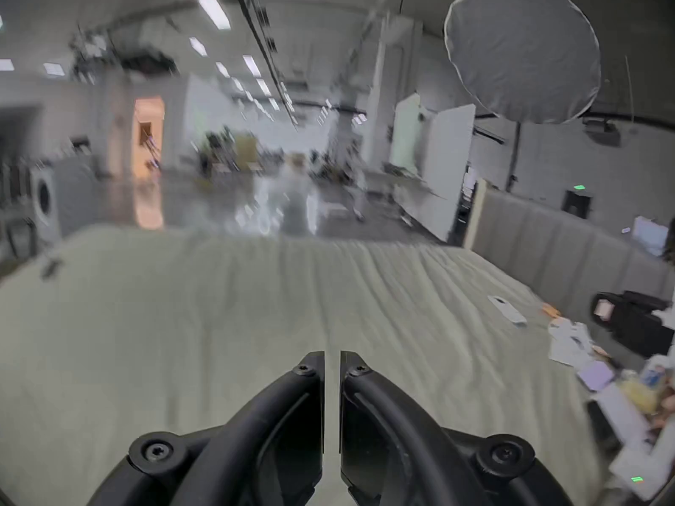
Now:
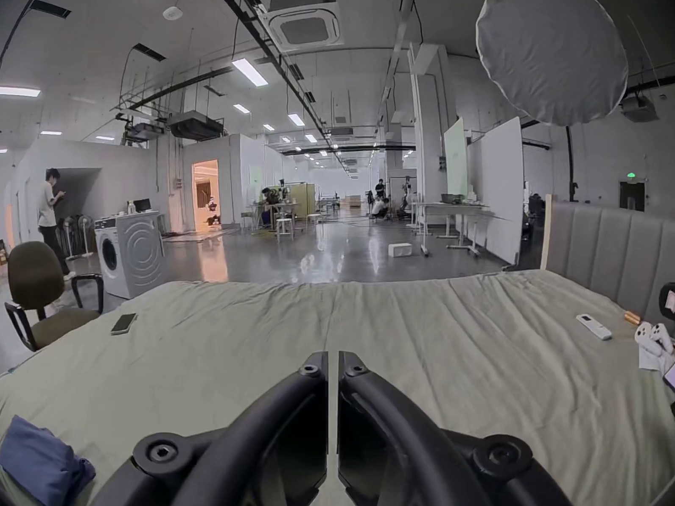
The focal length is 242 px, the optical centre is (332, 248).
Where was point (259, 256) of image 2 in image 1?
[194, 204]
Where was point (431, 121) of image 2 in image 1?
[388, 92]
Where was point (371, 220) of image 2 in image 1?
[312, 179]
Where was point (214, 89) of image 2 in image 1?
[173, 23]
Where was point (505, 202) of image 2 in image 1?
[443, 181]
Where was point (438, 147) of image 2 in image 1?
[389, 117]
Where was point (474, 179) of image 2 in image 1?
[419, 154]
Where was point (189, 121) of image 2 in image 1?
[142, 58]
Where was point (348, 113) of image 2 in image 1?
[306, 68]
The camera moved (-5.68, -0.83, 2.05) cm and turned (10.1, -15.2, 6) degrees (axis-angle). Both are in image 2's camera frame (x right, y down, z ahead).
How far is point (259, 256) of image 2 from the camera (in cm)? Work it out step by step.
Match in image 1: (194, 204)
Lens distortion: too large to triangulate
Estimated depth ≈ 385.8 cm
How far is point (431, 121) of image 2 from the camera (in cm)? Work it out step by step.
Match in image 1: (388, 92)
Lens distortion: too large to triangulate
Estimated depth ≈ 517.7 cm
